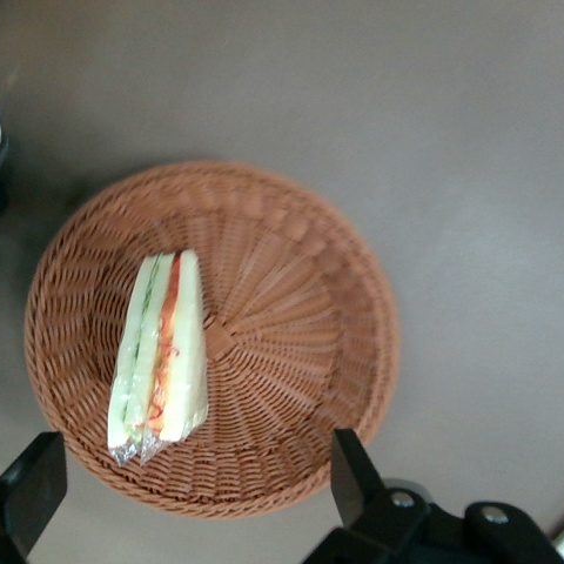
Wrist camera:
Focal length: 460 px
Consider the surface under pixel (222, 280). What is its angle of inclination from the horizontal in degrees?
4

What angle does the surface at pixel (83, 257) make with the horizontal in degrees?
61

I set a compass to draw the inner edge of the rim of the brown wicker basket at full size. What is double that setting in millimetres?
275

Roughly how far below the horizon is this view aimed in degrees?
79

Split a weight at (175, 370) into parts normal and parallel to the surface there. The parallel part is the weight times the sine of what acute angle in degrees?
46

